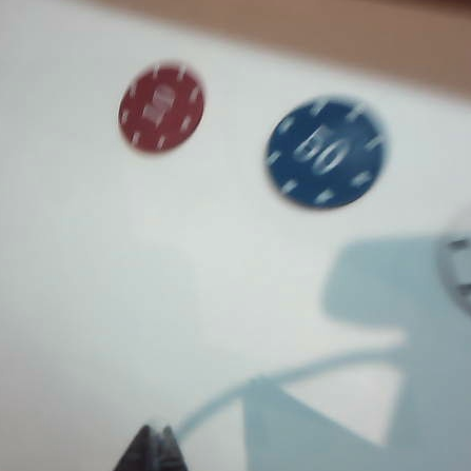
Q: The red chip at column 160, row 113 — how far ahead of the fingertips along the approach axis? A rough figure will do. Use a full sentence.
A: To be level with the red chip at column 160, row 113, the gripper must still advance 5 inches.
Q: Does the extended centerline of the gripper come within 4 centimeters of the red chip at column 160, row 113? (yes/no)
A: yes
